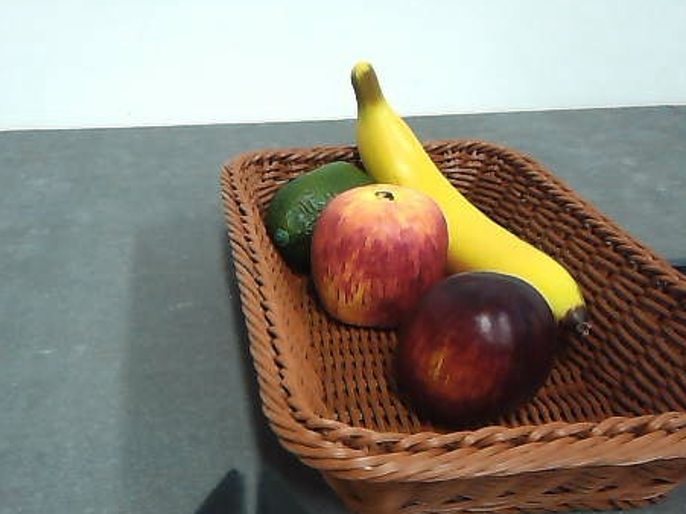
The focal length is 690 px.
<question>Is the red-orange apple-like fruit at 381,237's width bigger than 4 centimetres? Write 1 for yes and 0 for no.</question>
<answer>1</answer>
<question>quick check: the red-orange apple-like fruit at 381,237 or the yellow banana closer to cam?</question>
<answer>the red-orange apple-like fruit</answer>
